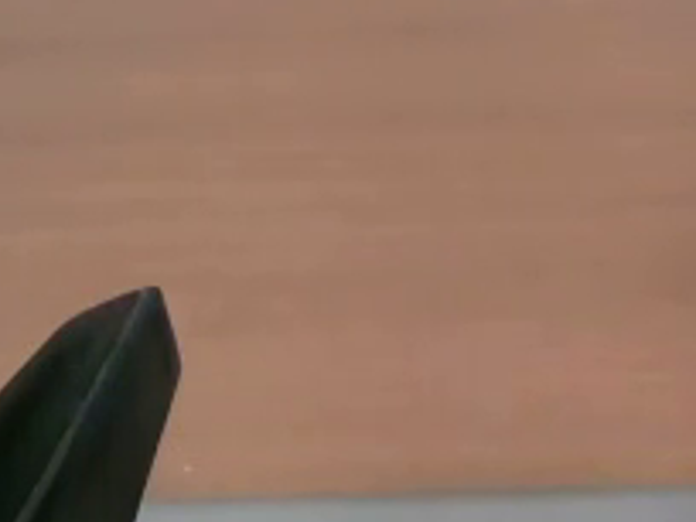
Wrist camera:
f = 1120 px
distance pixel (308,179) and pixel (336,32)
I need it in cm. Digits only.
17.0
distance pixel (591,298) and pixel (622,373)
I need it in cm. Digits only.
5.1
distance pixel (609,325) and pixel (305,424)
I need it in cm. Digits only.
14.0
